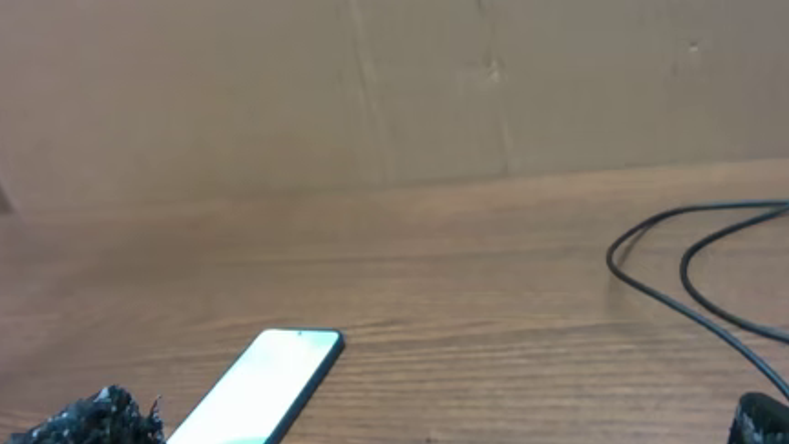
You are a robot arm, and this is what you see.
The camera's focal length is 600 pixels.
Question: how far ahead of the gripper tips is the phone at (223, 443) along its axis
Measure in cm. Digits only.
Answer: 19.2

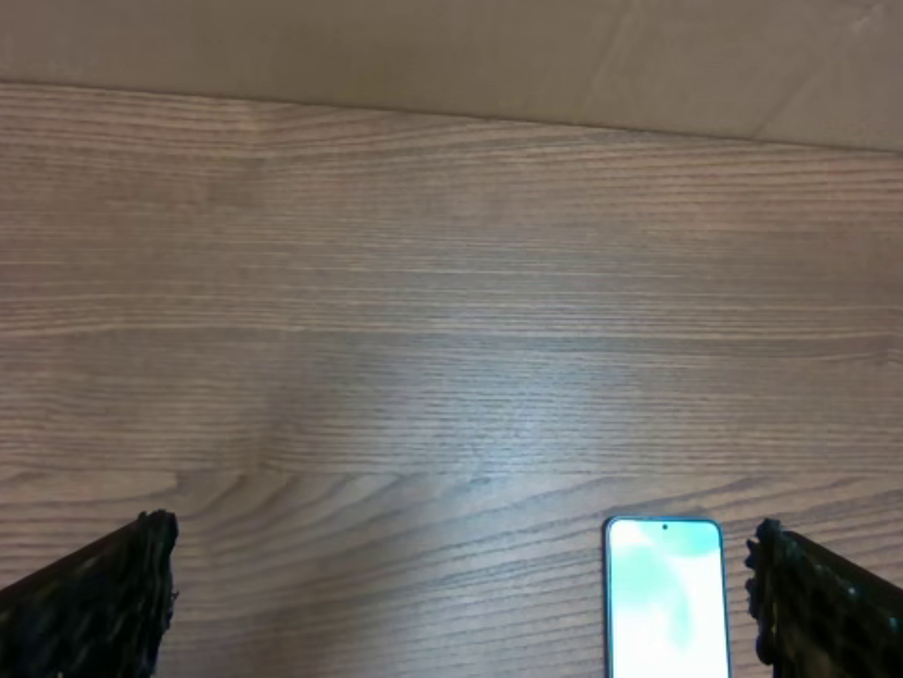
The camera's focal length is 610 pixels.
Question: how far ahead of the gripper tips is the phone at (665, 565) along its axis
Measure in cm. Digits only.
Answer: 20.7

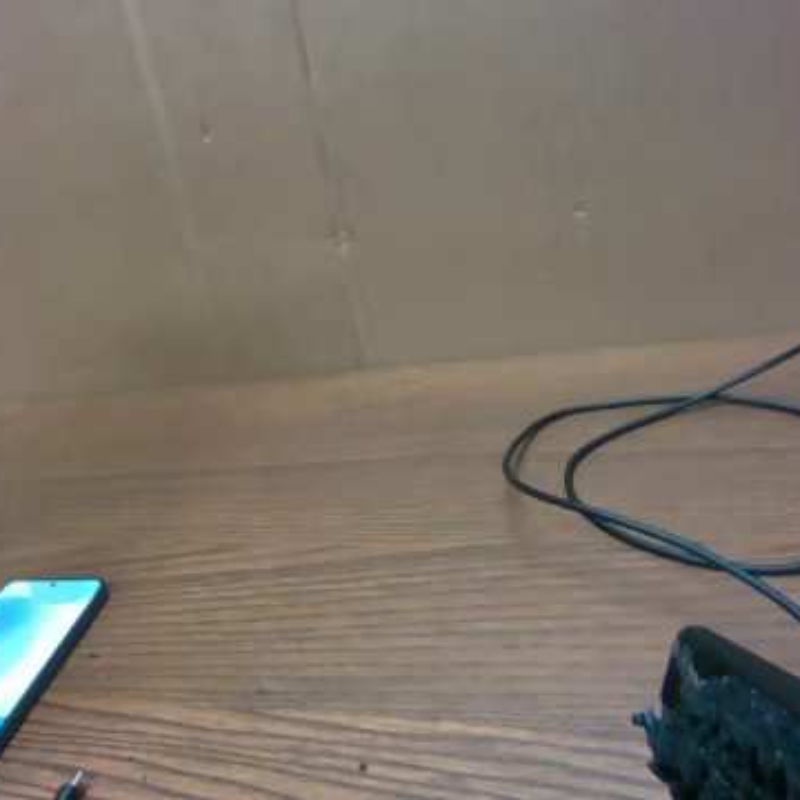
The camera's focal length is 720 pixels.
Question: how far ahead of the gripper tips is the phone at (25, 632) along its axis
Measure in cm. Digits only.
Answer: 23.8

